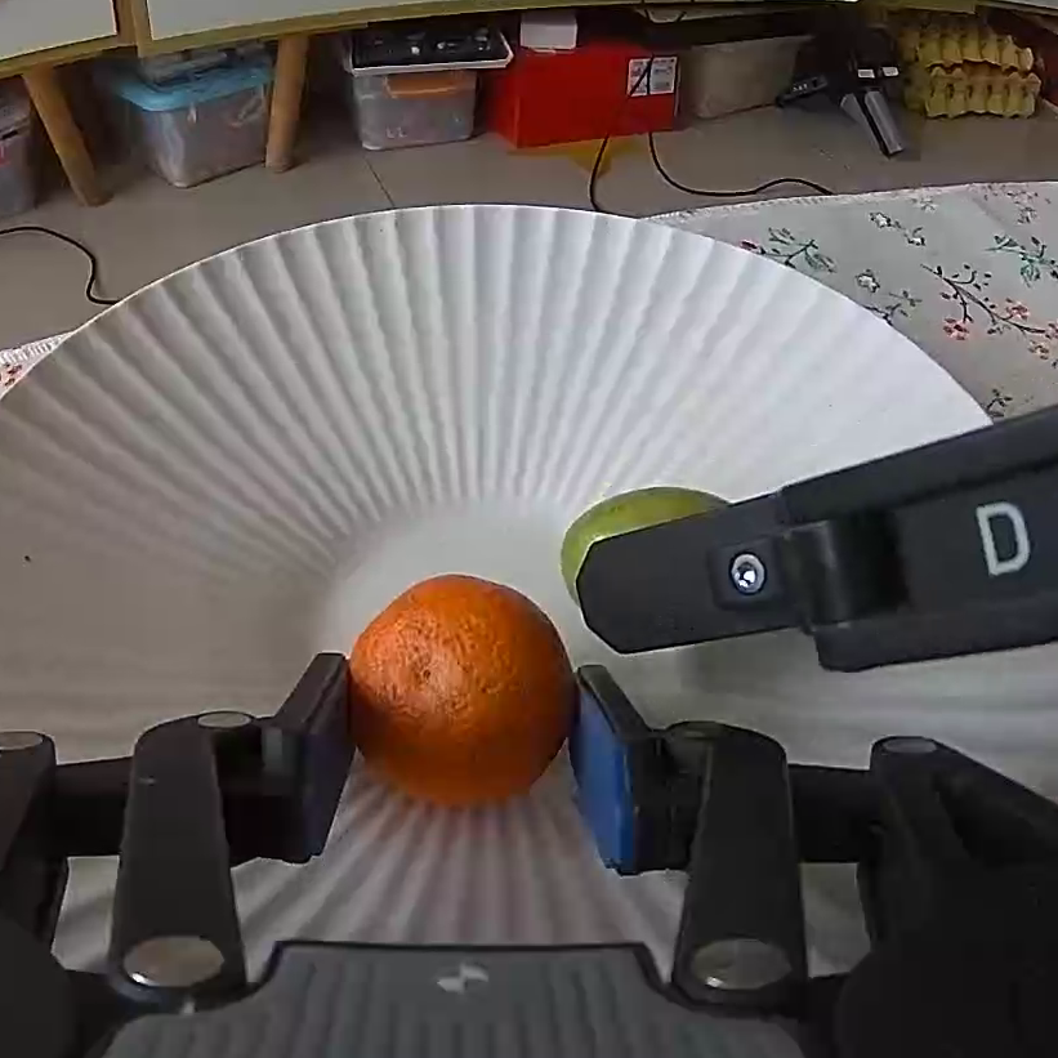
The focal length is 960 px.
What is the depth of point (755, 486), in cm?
19.1
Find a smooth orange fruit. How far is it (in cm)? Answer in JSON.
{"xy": [463, 682], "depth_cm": 14.2}
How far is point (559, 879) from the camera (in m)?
0.136
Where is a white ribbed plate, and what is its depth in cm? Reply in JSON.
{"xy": [320, 420], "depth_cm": 20.9}
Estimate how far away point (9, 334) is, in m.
0.837
